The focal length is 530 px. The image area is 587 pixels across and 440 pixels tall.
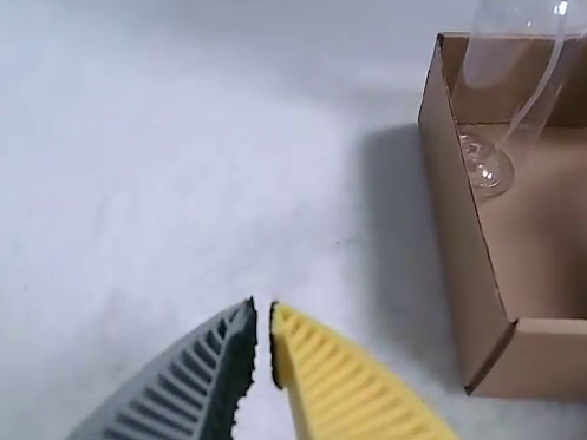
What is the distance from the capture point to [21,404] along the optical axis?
198 millimetres

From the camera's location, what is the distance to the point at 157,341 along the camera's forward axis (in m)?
0.214

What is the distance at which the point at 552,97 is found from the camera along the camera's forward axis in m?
0.222

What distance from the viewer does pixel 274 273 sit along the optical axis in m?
0.234

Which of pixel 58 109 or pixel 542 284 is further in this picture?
pixel 58 109

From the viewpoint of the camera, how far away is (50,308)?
0.223 m

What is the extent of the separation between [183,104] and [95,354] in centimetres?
15.4

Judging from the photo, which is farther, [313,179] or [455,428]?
[313,179]

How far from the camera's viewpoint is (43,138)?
28.8 cm

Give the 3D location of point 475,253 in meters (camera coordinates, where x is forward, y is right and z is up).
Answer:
(0.190, 0.065, -0.012)

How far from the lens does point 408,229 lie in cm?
24.9

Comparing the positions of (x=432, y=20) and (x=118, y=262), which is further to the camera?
(x=432, y=20)

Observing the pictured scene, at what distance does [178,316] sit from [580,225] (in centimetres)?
18.5

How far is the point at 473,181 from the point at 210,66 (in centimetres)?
17.3

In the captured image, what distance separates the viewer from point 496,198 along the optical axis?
0.842 feet

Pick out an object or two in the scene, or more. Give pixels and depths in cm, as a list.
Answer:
- cardboard box [481,283]: 18.2 cm

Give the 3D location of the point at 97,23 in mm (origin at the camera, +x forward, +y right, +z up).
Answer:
(360, -132, 133)

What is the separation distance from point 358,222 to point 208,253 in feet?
0.234
